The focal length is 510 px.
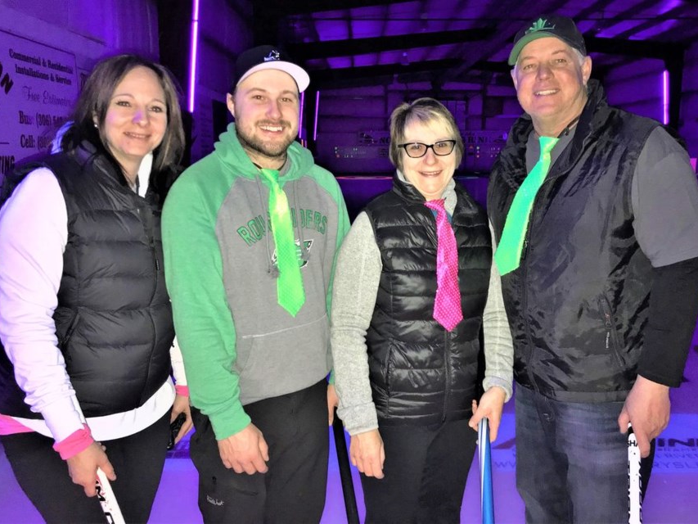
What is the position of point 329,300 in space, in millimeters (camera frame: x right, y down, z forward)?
(-73, 145, 1902)

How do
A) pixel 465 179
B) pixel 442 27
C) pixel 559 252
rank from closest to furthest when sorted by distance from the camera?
pixel 559 252
pixel 442 27
pixel 465 179

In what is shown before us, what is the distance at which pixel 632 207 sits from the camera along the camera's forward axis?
1.60m

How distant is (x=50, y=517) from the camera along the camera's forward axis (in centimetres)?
151

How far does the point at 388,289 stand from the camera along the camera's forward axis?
171 cm

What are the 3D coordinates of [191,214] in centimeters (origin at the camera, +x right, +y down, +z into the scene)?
(-48, -14, 157)

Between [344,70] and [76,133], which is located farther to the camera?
[344,70]

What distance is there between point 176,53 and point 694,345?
577 cm

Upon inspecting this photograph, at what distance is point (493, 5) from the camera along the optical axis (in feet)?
31.6

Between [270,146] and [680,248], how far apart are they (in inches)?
52.7

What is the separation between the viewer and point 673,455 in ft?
9.48

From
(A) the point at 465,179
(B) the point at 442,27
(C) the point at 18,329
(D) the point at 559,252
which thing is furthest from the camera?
(A) the point at 465,179

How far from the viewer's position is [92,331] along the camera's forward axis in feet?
5.01

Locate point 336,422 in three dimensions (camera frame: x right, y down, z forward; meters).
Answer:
(-0.05, 0.66, 2.09)

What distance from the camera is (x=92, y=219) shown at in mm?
1495

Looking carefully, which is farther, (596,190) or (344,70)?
(344,70)

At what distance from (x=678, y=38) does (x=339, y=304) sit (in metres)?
13.9

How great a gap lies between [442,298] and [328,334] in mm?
454

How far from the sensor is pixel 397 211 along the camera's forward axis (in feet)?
5.66

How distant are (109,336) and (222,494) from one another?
25.0 inches

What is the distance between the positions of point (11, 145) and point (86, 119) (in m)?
1.61

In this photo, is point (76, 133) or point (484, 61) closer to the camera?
point (76, 133)

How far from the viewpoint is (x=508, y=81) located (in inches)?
660
